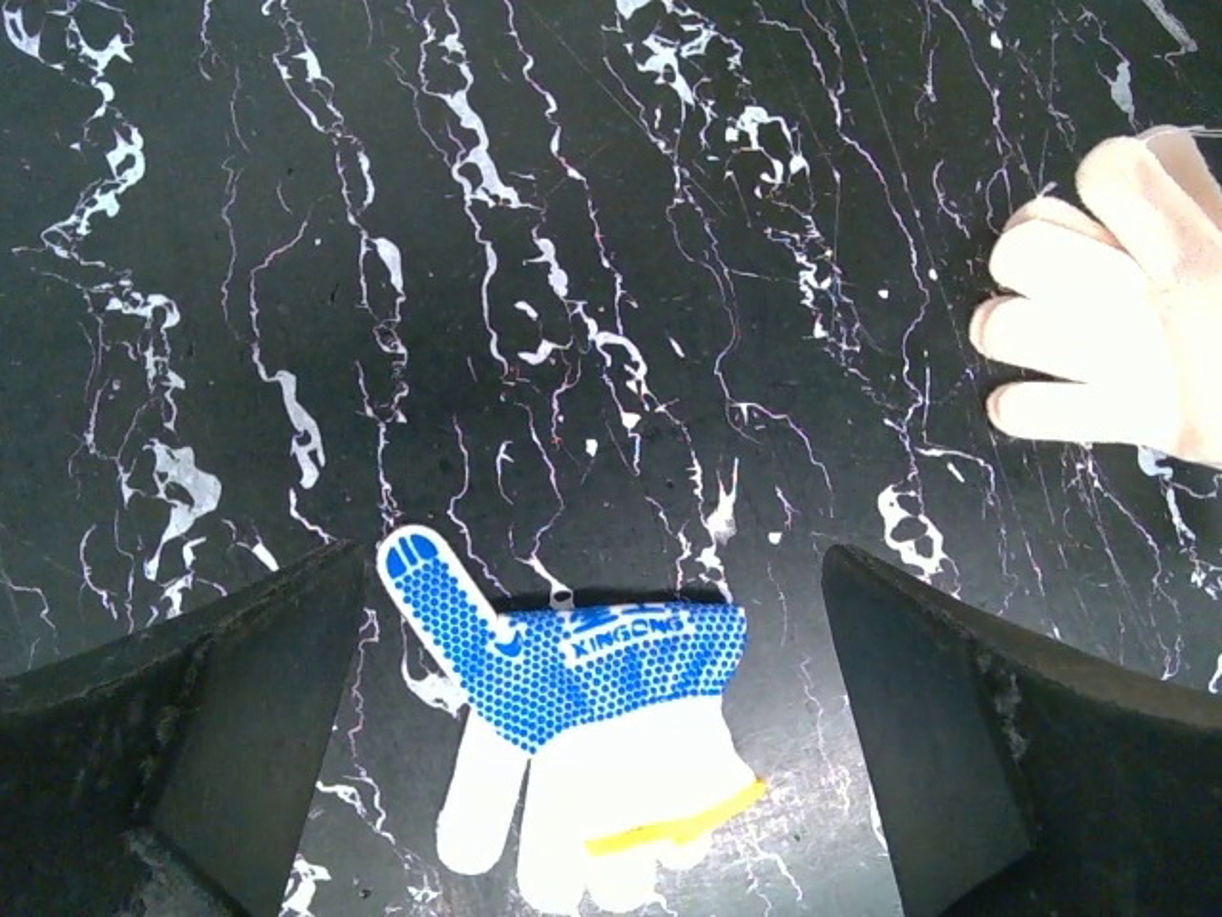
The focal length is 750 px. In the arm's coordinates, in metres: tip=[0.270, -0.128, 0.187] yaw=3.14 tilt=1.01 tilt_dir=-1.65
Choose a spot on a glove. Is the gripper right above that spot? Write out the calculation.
Glove: at (1114, 314)
Going straight down, the gripper lands at: (552, 565)
Gap right in the image ≈ 0.237 m
Gap up in the image ≈ 0.105 m
Image right, in the arm's axes = (cos(yaw), sin(yaw)) = (cos(3.14), sin(3.14)) = (-1.000, 0.002)
Image up, in the arm's axes = (-sin(yaw), cos(yaw)) = (-0.002, -1.000)
Move = gap right * image right + gap up * image up = 0.237 * (-1.000, 0.002) + 0.105 * (-0.002, -1.000) = (-0.237, -0.105) m
Target = tip + move = (0.270, -0.128) + (-0.237, -0.105) = (0.033, -0.233) m
Distance to move = sqrt((-0.237)^2 + (-0.105)^2) = 0.259 m
Lined up (within 0.02 m)? 0.259 >= 0.02, so no
